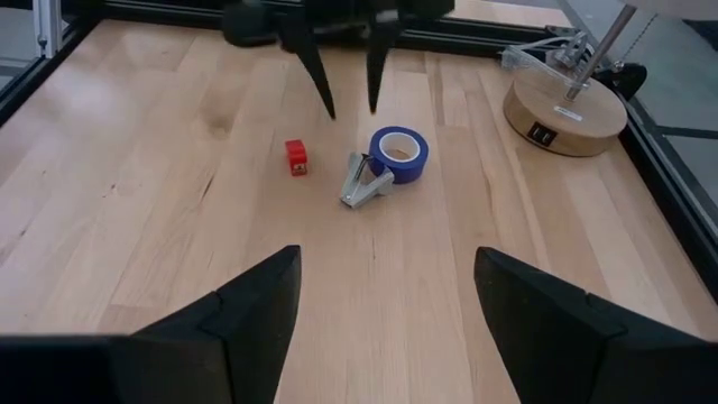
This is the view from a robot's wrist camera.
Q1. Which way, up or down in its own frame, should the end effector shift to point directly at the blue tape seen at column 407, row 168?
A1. Down

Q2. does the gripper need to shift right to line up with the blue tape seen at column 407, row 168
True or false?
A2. True

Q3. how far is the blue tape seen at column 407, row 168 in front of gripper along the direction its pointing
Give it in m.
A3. 0.255 meters

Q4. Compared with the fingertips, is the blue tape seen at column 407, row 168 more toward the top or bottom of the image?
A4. Top

